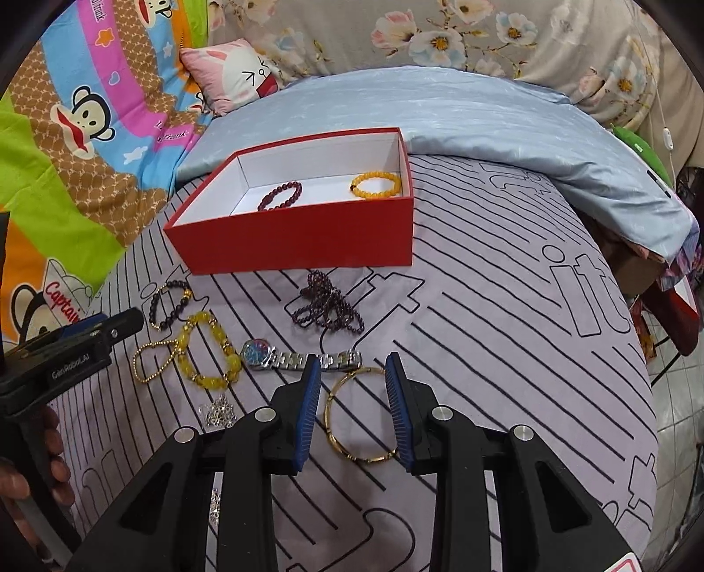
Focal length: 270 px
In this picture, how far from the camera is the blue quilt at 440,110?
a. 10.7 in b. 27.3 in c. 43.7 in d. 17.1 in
d
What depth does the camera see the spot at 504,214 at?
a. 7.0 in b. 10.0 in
b
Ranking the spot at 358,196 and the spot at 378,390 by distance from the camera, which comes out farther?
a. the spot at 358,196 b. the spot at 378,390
a
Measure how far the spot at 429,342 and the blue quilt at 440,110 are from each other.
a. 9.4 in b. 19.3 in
b
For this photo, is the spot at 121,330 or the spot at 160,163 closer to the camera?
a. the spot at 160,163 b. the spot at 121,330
b
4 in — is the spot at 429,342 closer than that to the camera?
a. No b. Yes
a
